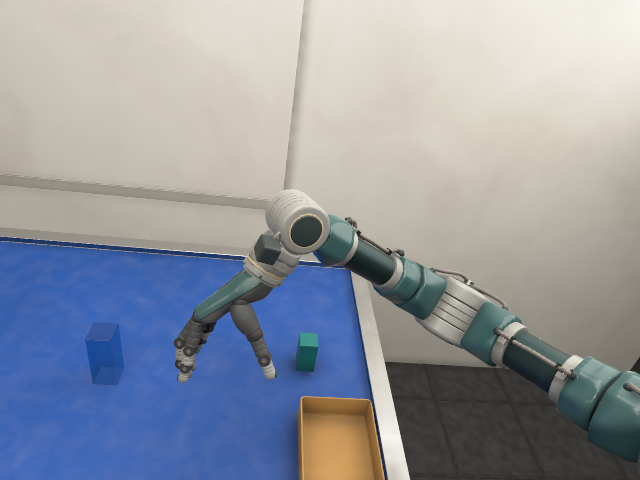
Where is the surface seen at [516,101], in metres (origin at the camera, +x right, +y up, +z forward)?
(0.650, 0.458, 1.567)

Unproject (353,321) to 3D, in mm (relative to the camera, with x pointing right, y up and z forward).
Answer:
(78, -191, 1111)

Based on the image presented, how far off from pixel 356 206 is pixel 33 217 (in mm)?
1144

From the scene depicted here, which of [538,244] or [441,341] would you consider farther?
[441,341]

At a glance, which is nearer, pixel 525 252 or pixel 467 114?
pixel 467 114

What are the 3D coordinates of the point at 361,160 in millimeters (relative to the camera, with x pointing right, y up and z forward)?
(145, 277, 1653)

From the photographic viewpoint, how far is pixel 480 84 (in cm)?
153.0

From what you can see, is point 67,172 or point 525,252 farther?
point 525,252

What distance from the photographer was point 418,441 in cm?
188.4

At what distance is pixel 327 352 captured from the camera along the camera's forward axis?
1.017 metres

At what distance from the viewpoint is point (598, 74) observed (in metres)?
1.533

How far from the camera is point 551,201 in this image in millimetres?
1786

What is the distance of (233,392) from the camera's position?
89.7 centimetres

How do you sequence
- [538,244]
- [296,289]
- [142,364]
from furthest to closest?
[538,244] → [296,289] → [142,364]

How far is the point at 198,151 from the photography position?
156.1 cm

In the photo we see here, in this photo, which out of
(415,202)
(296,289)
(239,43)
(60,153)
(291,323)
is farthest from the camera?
(415,202)

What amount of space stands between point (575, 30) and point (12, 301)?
5.560ft

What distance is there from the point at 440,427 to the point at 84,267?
59.64 inches

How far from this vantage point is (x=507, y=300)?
6.723 feet

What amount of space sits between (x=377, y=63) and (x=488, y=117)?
1.400 feet

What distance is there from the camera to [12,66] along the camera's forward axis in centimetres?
138.8

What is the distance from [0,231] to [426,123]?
1281 millimetres

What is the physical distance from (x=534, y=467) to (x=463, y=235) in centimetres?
95.2
